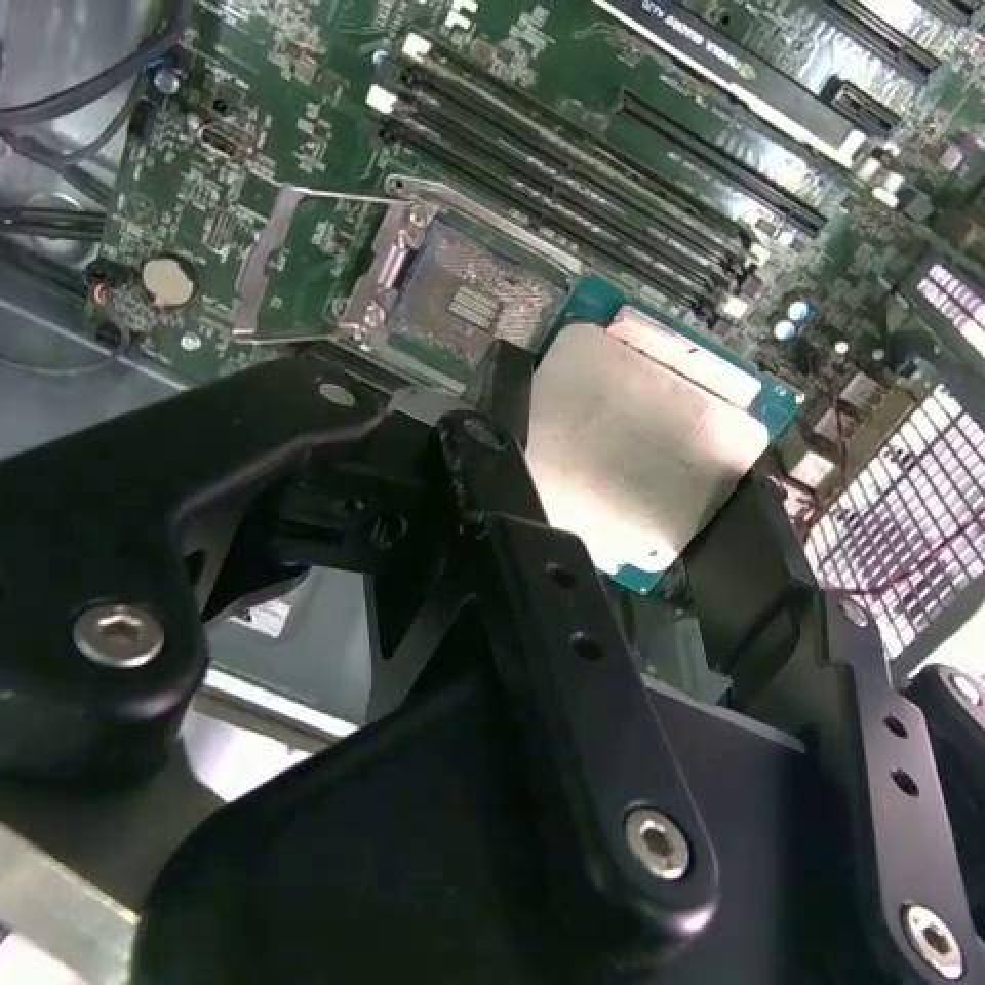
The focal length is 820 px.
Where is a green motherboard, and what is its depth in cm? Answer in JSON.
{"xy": [395, 179], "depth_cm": 30.8}
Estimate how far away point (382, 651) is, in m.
0.106
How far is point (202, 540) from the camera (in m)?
0.084
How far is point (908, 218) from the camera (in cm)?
31.1
